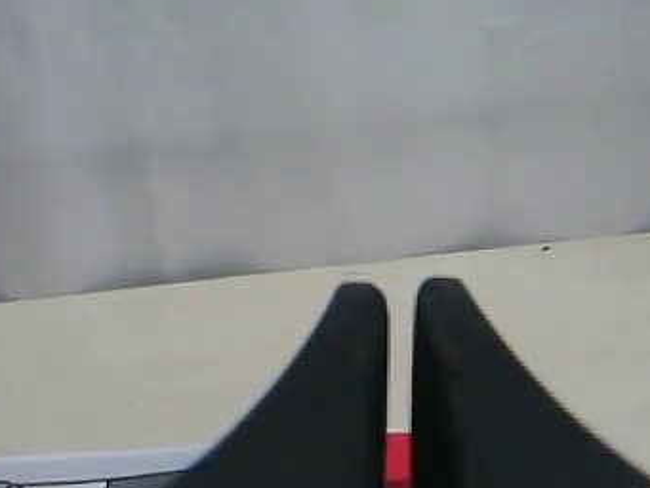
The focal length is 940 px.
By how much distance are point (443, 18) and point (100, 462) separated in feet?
1.206

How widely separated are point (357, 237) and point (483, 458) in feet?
2.197

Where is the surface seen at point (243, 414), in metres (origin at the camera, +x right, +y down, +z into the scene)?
(-0.048, 0.100, 0.581)

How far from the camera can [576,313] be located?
2.109 ft

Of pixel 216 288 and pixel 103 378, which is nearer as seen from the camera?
pixel 103 378

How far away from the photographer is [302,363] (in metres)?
0.095

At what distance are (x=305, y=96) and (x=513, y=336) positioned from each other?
0.227 meters

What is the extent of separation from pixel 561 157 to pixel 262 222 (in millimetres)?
238

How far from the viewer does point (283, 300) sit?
0.712m

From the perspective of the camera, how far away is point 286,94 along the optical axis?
0.687 meters

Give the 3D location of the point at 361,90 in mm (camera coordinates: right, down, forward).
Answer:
(27, -113, 687)

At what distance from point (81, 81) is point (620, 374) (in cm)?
41.7

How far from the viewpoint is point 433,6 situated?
0.656 metres

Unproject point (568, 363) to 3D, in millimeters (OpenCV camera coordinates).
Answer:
(150, 73, 587)

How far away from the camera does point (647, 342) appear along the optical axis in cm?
60.0

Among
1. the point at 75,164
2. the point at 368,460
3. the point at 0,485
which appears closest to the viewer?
the point at 368,460

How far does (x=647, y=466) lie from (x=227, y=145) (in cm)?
36.9

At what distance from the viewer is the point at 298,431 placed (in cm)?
8.2

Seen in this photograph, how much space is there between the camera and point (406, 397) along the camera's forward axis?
57.2 centimetres

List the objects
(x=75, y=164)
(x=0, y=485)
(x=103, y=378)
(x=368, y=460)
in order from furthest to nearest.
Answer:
1. (x=75, y=164)
2. (x=103, y=378)
3. (x=0, y=485)
4. (x=368, y=460)

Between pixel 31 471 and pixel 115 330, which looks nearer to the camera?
pixel 31 471

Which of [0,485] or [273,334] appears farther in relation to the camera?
[273,334]

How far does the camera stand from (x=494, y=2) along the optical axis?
0.656 metres
